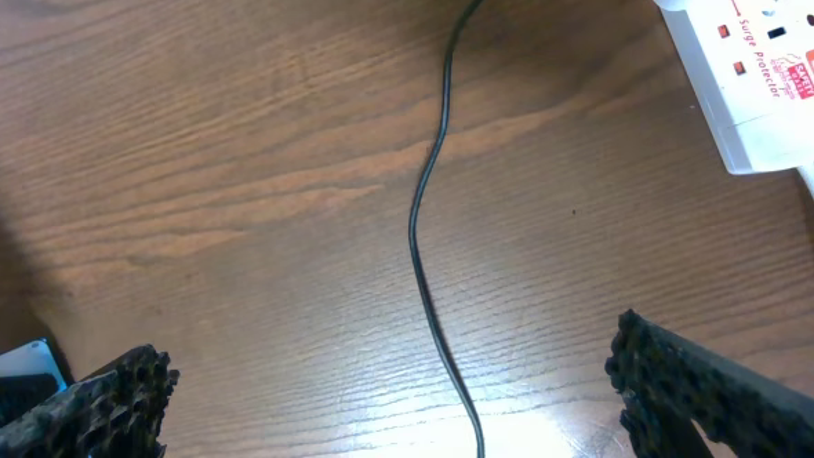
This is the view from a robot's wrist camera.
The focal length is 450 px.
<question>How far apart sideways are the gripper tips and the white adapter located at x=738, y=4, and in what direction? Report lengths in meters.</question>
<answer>For the white adapter located at x=738, y=4: 0.199 meters right.</answer>
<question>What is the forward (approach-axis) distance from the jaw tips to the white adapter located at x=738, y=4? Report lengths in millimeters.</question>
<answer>195 millimeters along the approach axis.</answer>
